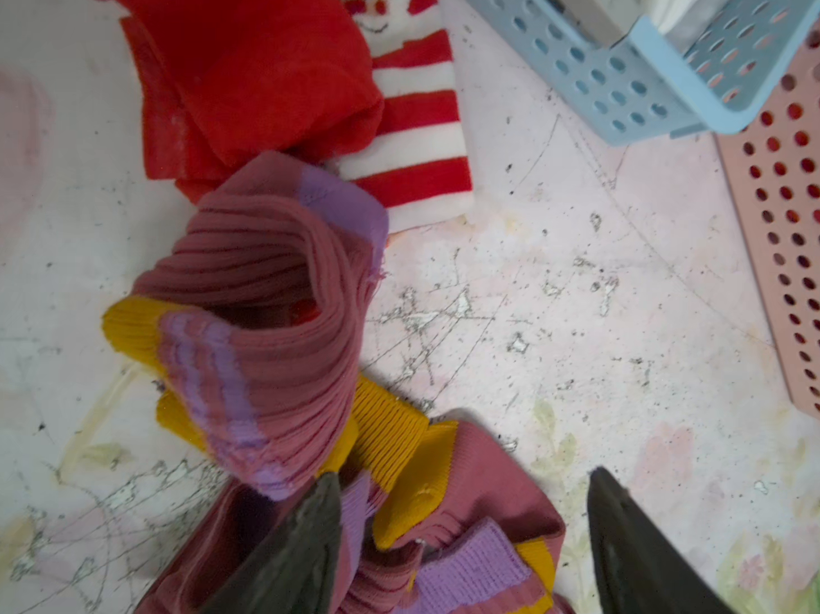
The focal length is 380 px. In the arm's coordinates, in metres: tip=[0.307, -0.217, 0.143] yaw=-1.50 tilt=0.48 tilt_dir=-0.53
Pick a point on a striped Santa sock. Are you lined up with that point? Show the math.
Striped Santa sock: at (418, 125)
Going straight down, the gripper lands at: (402, 355)
Error right in the image ~ 0.004 m
Error up in the image ~ 0.111 m
Image right, in the arm's axes = (cos(yaw), sin(yaw)) = (cos(-1.50), sin(-1.50)) = (0.071, -0.997)
Image up, in the arm's axes = (-sin(yaw), cos(yaw)) = (0.997, 0.071)
Move = error right * image right + error up * image up = 0.004 * (0.071, -0.997) + 0.111 * (0.997, 0.071) = (0.111, 0.004) m
Target = tip + move = (0.307, -0.217) + (0.111, 0.004) = (0.418, -0.213) m
Distance to move = sqrt(0.111**2 + 0.004**2) = 0.111 m
Lined up (within 0.02 m)? 0.111 >= 0.02, so no
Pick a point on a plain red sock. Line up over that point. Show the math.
Plain red sock: at (259, 67)
Going straight down, the gripper lands at: (402, 355)
Error right in the image ~ -0.061 m
Error up in the image ~ 0.128 m
Image right, in the arm's axes = (cos(yaw), sin(yaw)) = (cos(-1.50), sin(-1.50)) = (0.071, -0.997)
Image up, in the arm's axes = (-sin(yaw), cos(yaw)) = (0.997, 0.071)
Move = error right * image right + error up * image up = -0.061 * (0.071, -0.997) + 0.128 * (0.997, 0.071) = (0.123, 0.070) m
Target = tip + move = (0.307, -0.217) + (0.123, 0.070) = (0.430, -0.147) m
Distance to move = sqrt(0.123**2 + 0.070**2) = 0.142 m
Lined up before moving (within 0.02 m)? 0.142 >= 0.02, so no
